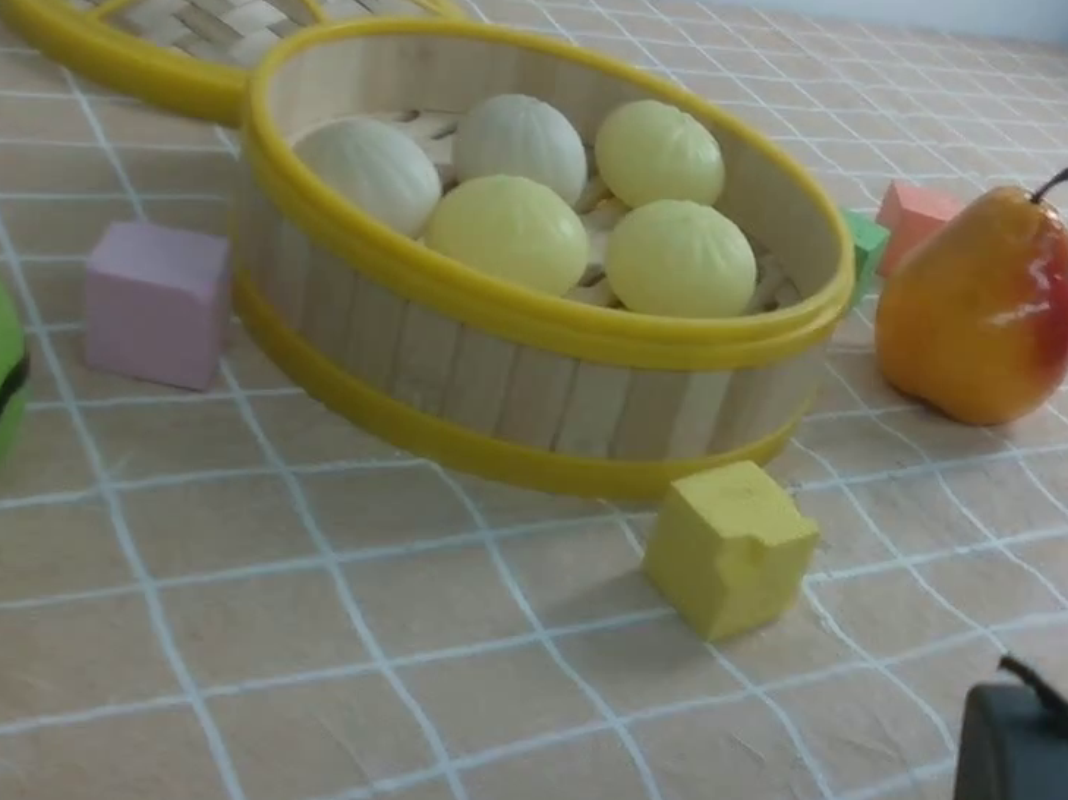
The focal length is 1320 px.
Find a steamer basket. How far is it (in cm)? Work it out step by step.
Pixel: (561, 394)
Endpoints: (248, 168), (822, 359)
Span in pixels = √((822 − 248)² + (359 − 168)²) = 605 px
Physical span ≈ 19.7 cm
Distance = focal length × physical span / span in pixels = 1320 × 19.7 / 605 = 43.0 cm
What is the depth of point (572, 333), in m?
0.392
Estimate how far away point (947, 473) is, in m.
0.506
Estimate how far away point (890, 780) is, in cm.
36.6
